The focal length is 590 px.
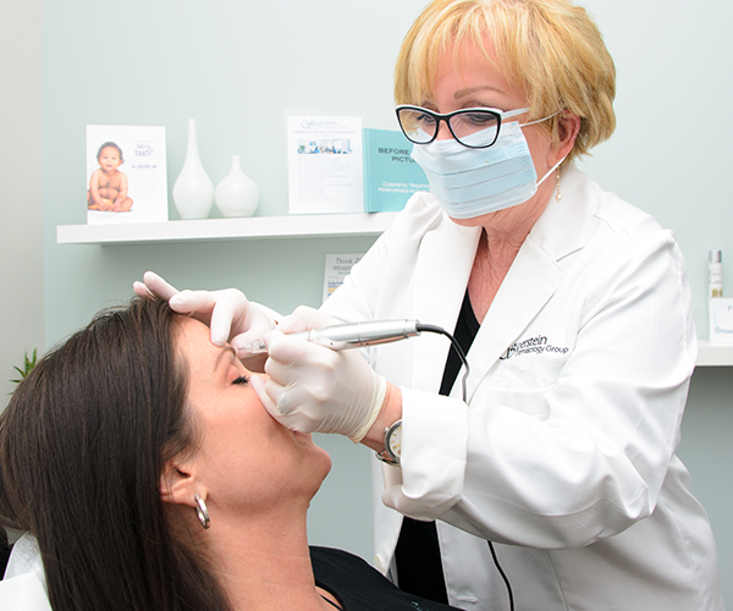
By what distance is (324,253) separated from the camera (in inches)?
89.2

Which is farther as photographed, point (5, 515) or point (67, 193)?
point (67, 193)

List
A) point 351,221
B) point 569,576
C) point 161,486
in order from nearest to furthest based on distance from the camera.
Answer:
point 161,486 → point 569,576 → point 351,221

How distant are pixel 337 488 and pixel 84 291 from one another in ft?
4.07

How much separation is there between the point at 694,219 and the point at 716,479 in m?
0.99

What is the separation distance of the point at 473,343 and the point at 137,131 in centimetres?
148

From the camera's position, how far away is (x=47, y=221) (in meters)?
2.20

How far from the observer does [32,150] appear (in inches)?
83.7

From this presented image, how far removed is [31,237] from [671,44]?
8.03 ft

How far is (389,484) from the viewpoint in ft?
3.14

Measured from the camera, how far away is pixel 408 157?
2092 millimetres

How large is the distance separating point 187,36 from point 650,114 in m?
1.74

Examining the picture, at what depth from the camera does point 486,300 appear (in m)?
1.32

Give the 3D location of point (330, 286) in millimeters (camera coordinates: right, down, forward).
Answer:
(-137, -72, 2232)

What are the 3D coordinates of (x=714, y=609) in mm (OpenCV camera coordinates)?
(704, 615, 1186)

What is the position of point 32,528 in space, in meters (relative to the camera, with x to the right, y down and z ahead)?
(-0.50, 0.33, 0.88)

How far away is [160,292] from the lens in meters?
1.09

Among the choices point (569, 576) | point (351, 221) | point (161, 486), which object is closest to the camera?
point (161, 486)

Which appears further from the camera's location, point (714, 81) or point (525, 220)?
point (714, 81)

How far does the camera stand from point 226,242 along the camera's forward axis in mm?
2242

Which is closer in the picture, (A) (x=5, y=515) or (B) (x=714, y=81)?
(A) (x=5, y=515)

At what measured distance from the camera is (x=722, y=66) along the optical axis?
2131mm

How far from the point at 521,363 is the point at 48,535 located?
2.78 ft
